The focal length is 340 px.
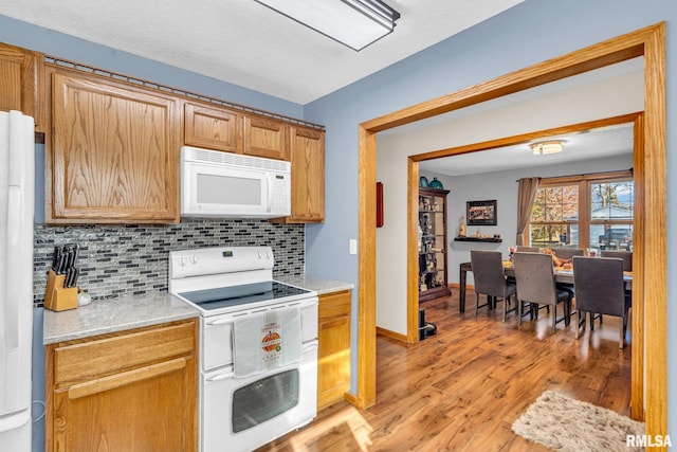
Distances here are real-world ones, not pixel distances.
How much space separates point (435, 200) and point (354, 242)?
12.8ft

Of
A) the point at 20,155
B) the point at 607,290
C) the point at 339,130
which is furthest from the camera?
the point at 607,290

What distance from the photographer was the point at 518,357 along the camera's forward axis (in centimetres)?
341

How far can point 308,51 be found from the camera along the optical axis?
7.06 feet

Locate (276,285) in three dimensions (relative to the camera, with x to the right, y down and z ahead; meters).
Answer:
(-0.47, 0.45, 2.57)

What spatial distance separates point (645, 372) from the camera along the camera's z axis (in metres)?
1.33

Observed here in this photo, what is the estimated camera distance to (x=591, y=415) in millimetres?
2363

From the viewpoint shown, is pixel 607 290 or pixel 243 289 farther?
pixel 607 290

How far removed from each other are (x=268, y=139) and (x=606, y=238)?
5918 mm

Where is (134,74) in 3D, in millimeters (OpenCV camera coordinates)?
(-1320, -980, 2199)

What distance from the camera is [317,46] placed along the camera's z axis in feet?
6.84

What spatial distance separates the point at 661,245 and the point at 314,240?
221 centimetres

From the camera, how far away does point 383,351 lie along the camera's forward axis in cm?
359

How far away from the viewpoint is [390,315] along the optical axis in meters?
4.10

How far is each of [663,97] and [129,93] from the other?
98.7 inches

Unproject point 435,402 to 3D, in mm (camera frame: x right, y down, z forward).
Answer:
(727, 1326, 2547)

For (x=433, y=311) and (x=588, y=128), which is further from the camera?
(x=433, y=311)

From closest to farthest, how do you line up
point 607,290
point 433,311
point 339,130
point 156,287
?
point 156,287 → point 339,130 → point 607,290 → point 433,311

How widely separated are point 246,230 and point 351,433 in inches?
64.2

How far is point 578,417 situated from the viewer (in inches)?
92.1

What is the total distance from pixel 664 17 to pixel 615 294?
3330mm

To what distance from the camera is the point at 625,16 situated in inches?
53.4

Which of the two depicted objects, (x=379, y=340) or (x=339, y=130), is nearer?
(x=339, y=130)
